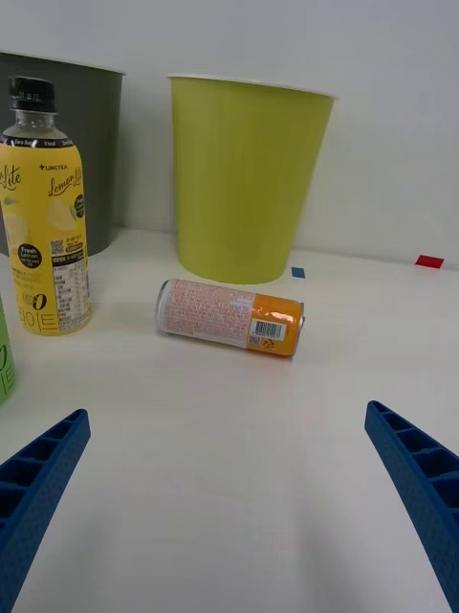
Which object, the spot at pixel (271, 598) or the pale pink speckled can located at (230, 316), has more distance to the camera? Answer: the pale pink speckled can located at (230, 316)
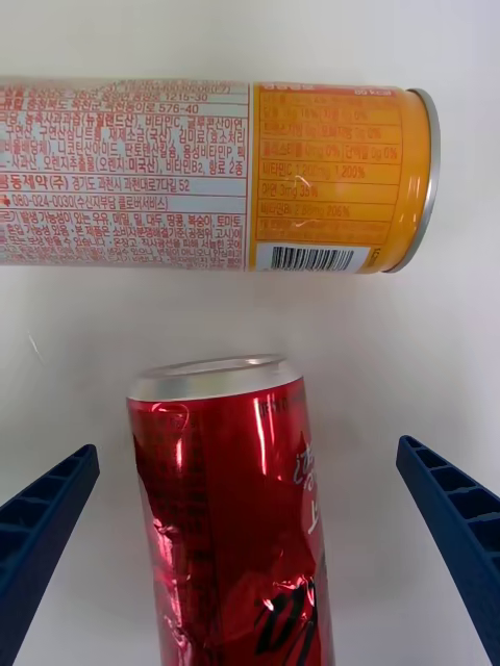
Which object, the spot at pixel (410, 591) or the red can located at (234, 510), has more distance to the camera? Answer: the spot at pixel (410, 591)
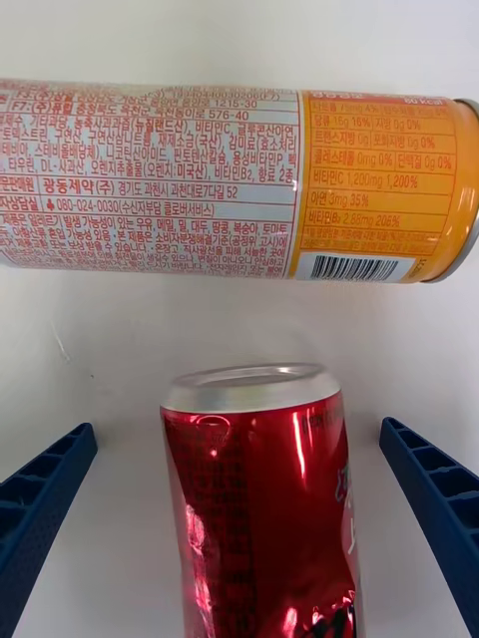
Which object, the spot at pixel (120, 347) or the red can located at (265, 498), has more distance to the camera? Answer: the spot at pixel (120, 347)
